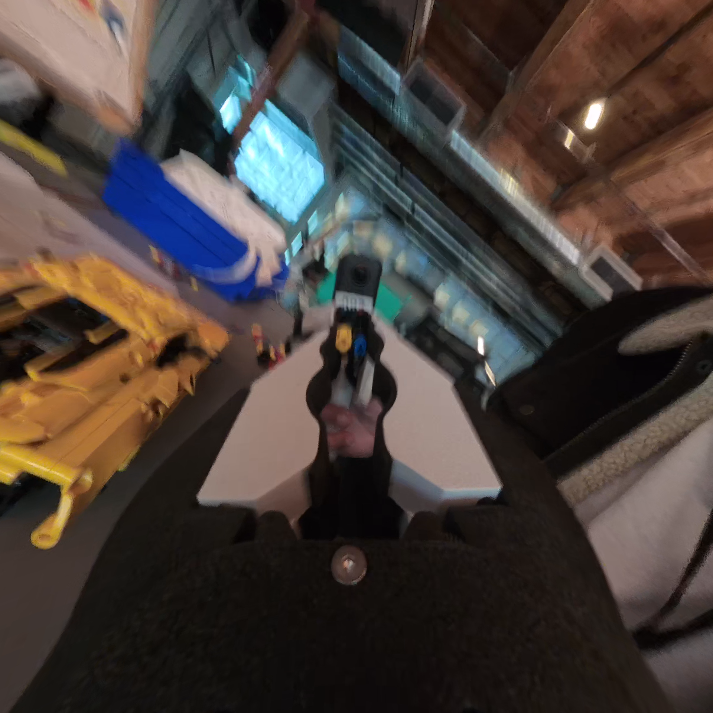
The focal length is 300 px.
The range from the camera to the blue plastic bin at (x=173, y=220) is 496 mm.
From the viewpoint of this photo, the grey tabletop at (x=46, y=602) is 112 mm away.
Looking through the camera, the spot at pixel (x=318, y=66) is about 4513 mm away.
Seen from the camera, the spot at pixel (x=677, y=178) lies further off than the spot at pixel (x=601, y=429) by about 2395 mm.
In this image, the depth of the spot at pixel (x=123, y=331) is roughly 163 mm.
Comparing the spot at pixel (x=484, y=433) and the spot at pixel (x=636, y=102), the more distant object is the spot at pixel (x=636, y=102).
The estimated depth of the spot at pixel (x=60, y=116) from the camera is 2989 mm.
As the crow flies, the grey tabletop at (x=46, y=602) to the blue plastic bin at (x=173, y=220) is 532 mm.
